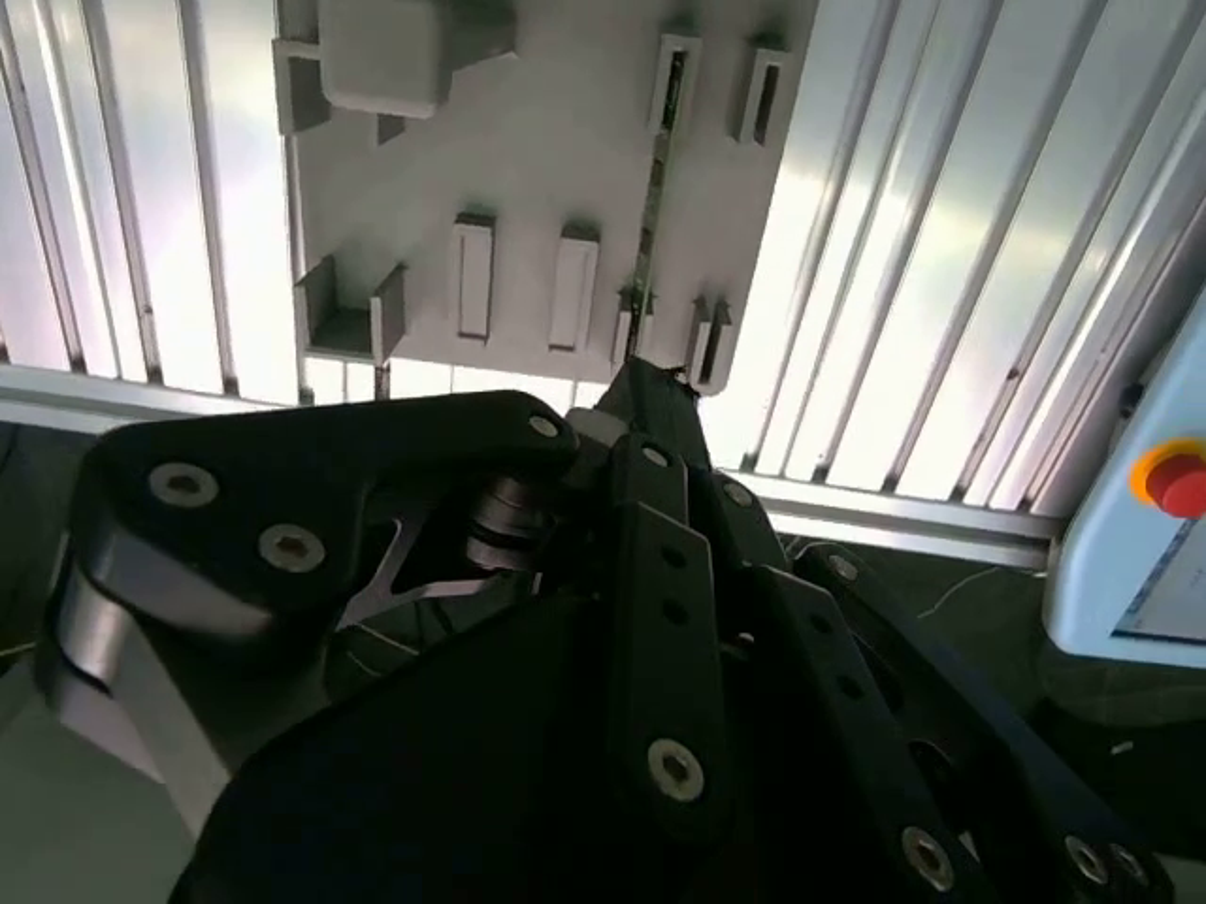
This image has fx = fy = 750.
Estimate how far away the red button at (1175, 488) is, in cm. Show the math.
Actual size: about 2.8 cm
Edges: (1175, 456), (1175, 516)
Size in pixels = 516 - 456 = 60 px
Distance from the camera = focal length * actual size / size in pixels = 750 * 2.8 / 60 = 35.0 cm
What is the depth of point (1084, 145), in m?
0.32
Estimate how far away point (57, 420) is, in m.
0.40
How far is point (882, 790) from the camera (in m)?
0.07
